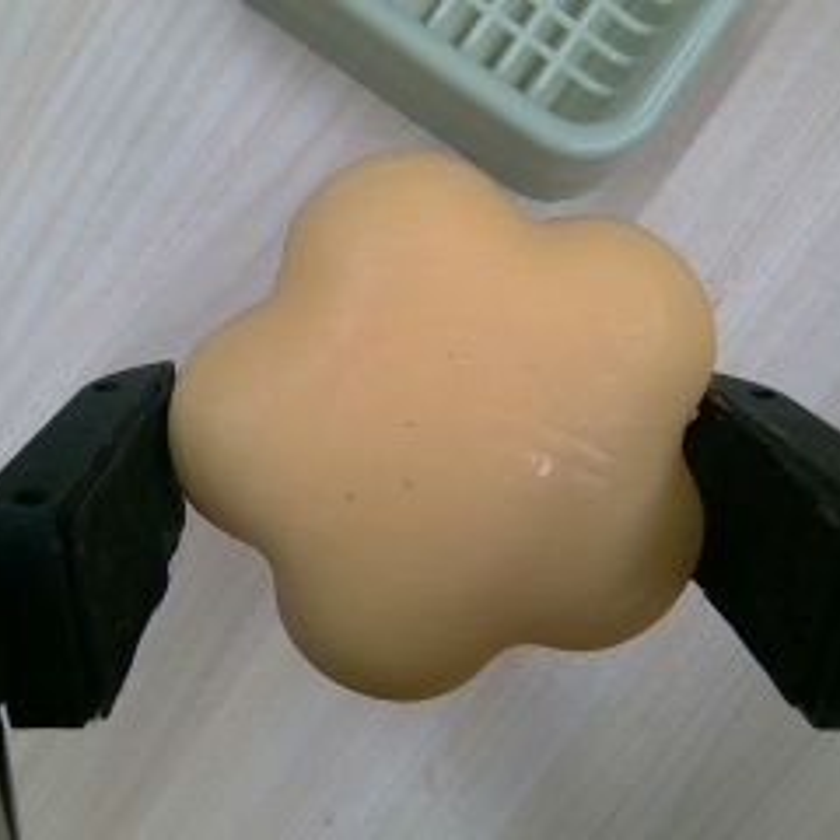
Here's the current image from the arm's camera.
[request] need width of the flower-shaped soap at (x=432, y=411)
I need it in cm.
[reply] 5.3 cm
